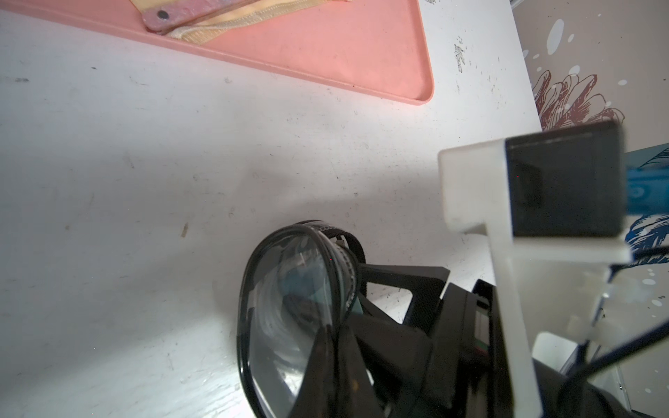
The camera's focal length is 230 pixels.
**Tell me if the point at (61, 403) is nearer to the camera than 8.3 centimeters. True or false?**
False

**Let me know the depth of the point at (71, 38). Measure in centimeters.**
13.2 centimeters

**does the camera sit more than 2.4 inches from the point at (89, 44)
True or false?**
True

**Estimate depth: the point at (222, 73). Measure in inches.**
6.8 inches

